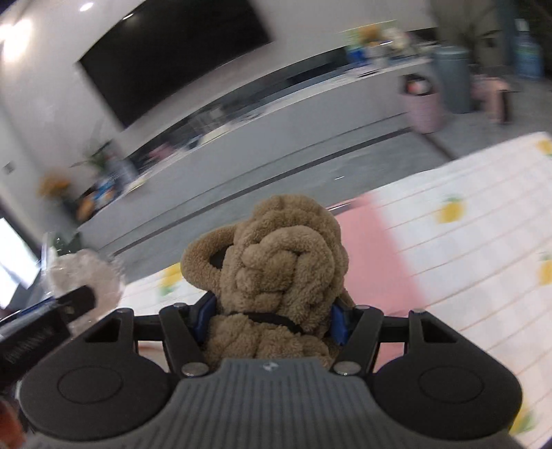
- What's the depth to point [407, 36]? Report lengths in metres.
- 1.13 m.
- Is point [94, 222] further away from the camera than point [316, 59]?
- Yes.
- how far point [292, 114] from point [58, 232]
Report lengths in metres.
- 2.23 m.
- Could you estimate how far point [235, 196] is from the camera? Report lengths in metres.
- 1.47 m.
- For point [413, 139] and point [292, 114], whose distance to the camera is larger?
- Point [292, 114].
